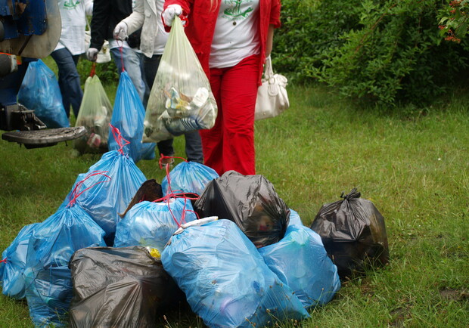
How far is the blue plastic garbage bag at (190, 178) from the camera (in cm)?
347.1
